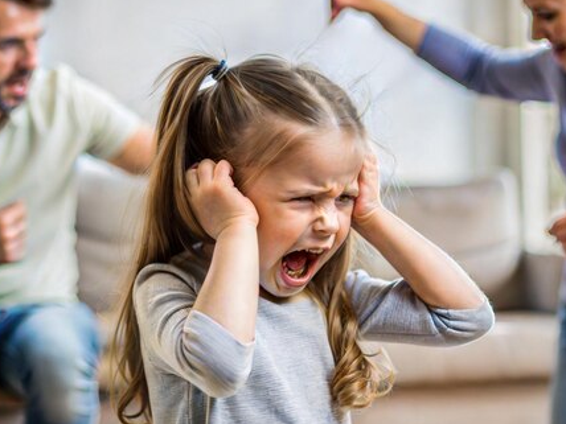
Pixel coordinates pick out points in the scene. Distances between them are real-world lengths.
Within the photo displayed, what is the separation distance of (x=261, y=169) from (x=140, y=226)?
0.60 feet

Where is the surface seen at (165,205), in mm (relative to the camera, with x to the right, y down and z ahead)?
(-130, -7, 1079)

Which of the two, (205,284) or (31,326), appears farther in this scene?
(31,326)

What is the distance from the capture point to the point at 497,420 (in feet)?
8.73

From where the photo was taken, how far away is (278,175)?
3.27ft

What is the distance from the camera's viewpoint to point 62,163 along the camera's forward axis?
2078 mm

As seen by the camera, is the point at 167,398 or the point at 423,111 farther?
the point at 423,111

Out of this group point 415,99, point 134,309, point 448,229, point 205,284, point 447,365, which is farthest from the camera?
point 415,99

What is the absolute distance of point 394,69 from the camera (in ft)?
12.2

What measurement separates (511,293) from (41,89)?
5.76ft

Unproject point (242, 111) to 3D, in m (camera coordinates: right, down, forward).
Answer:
(-0.04, -0.11, 1.02)

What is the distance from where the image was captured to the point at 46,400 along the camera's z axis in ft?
5.99

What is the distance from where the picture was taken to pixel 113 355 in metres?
1.19

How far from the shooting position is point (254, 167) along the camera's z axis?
100 cm

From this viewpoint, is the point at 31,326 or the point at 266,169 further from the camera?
the point at 31,326

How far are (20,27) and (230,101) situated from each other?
1.08 meters

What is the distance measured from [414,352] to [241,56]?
1.49 meters

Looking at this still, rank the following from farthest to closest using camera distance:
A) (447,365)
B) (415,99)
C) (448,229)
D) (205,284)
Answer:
1. (415,99)
2. (448,229)
3. (447,365)
4. (205,284)

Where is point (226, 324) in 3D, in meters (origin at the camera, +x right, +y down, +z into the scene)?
(-0.05, 0.11, 0.92)

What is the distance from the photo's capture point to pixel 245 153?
3.31 ft

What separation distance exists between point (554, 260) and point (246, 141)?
2.19m

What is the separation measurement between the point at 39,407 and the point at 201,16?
205cm

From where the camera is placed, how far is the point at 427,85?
3.77 m
